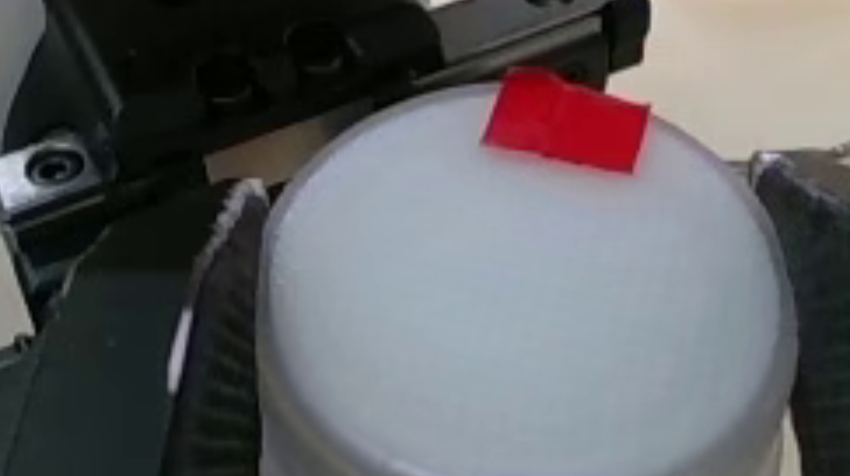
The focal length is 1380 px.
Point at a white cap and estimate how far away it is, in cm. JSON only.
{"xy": [526, 358], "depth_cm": 8.9}
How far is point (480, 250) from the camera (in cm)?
9.5
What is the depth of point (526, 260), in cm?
9.4
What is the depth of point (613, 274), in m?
0.093
